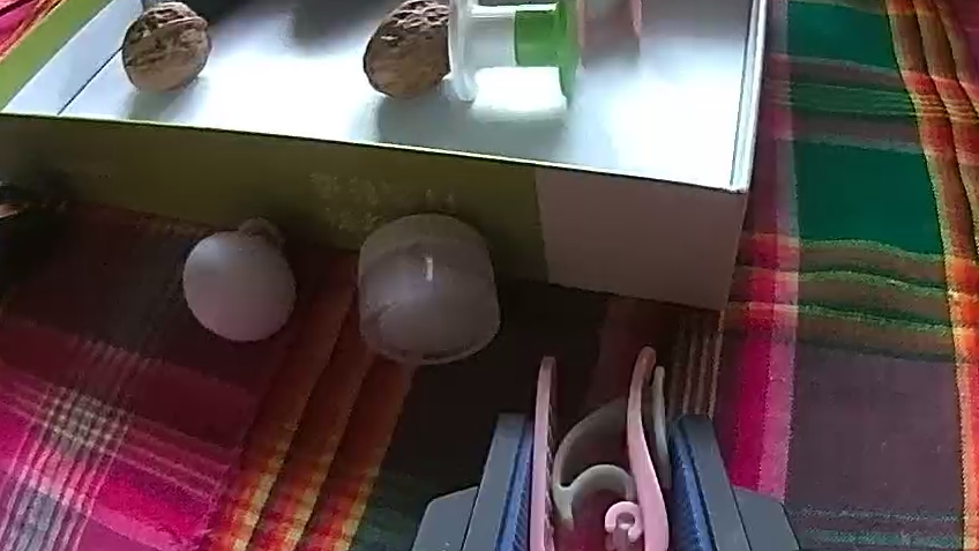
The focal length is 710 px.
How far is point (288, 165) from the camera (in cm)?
13.8
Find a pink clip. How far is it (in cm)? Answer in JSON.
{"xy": [635, 519], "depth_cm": 10.8}
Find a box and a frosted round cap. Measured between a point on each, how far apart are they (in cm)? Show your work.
Box: at (615, 190), depth ≈ 12.5 cm
Frosted round cap: at (424, 268), depth ≈ 12.6 cm
Gap across the image ≈ 3.7 cm
Depth gap = 12.6 - 12.5 = 0.1 cm
Straight-line distance = √(gap across the image² + depth gap²) = √(3.7² + 0.1²) = 3.7 cm
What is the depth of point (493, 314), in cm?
13.3
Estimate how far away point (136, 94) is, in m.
0.207
